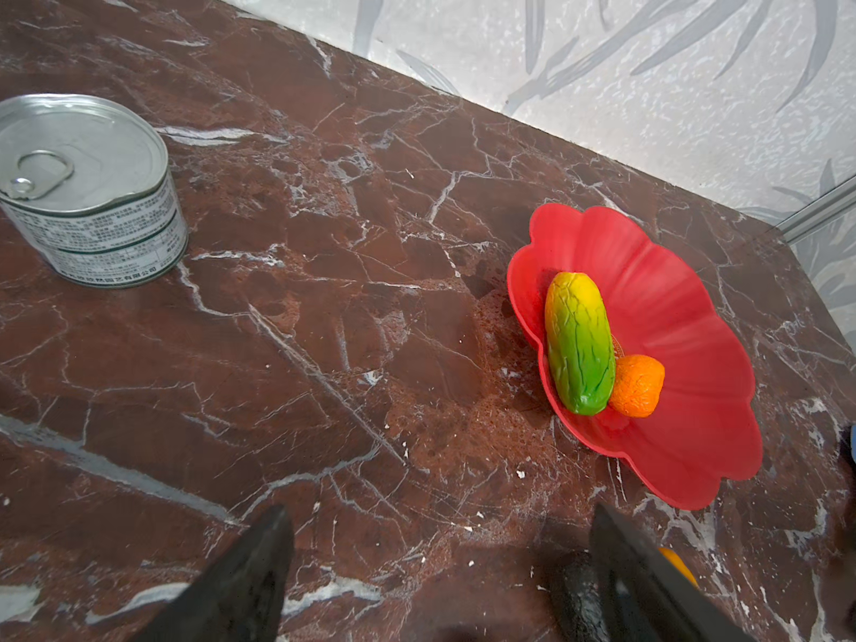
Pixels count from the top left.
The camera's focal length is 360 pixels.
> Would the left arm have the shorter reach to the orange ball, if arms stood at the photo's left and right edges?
No
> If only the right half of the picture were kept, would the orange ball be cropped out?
No
